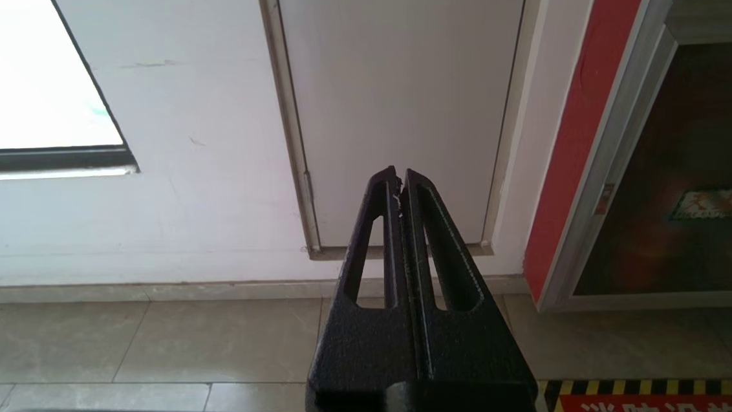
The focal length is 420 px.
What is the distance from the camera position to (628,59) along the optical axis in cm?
71.6

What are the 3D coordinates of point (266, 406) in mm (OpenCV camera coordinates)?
(-272, 546, 1146)

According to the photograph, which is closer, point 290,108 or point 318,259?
point 290,108

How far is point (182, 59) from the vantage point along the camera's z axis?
0.903 metres

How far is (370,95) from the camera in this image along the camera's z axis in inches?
38.95

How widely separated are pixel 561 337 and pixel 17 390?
1.582 metres

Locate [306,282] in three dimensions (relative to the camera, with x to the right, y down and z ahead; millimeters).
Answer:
(-197, 246, 1368)

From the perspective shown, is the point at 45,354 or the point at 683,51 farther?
the point at 45,354

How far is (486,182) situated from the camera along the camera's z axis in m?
1.152

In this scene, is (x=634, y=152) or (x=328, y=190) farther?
(x=328, y=190)

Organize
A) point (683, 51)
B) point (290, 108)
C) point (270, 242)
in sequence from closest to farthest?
1. point (683, 51)
2. point (290, 108)
3. point (270, 242)

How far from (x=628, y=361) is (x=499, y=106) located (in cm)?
81.8

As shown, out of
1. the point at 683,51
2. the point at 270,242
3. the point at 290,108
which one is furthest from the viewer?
the point at 270,242

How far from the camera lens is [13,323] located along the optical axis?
53.62 inches

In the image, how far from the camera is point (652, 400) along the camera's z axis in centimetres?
111.2

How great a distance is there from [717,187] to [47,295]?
1.930 m

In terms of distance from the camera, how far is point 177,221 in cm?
120.9

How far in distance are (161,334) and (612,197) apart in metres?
1.309

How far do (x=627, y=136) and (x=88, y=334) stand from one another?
5.169 ft

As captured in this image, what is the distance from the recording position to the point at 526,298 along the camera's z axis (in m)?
1.352

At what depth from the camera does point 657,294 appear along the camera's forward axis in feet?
3.644

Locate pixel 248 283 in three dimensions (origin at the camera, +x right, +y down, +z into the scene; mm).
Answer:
(-385, 252, 1371)

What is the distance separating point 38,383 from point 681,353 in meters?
1.846
